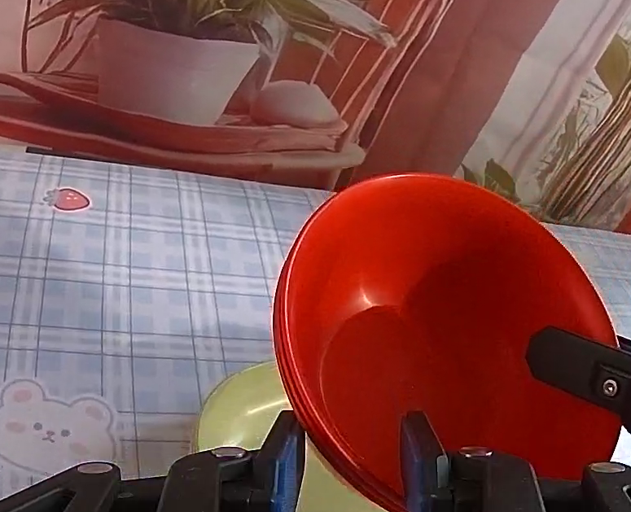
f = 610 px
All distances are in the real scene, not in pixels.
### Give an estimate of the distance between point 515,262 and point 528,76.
0.457 meters

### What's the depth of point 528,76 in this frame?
0.593 meters

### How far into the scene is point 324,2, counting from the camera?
0.486 meters

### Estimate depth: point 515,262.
0.207 meters

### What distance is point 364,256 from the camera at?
0.197 meters

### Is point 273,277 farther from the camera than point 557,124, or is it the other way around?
point 557,124

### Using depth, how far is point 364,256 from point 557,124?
0.539 meters

